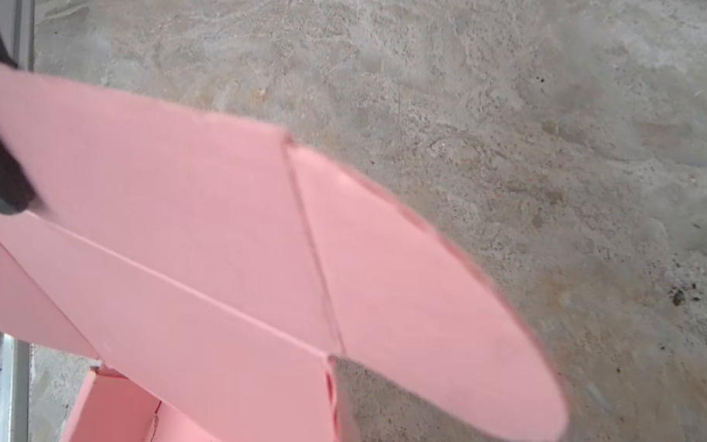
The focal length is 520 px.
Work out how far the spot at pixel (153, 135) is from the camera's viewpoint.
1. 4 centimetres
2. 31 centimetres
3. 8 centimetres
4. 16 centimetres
3
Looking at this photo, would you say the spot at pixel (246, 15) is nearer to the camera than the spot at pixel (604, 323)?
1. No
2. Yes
1
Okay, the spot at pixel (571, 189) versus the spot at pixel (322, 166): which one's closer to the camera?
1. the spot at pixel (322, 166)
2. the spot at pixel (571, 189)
1
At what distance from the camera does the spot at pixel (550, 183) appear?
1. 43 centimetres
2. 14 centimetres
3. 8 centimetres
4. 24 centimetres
4
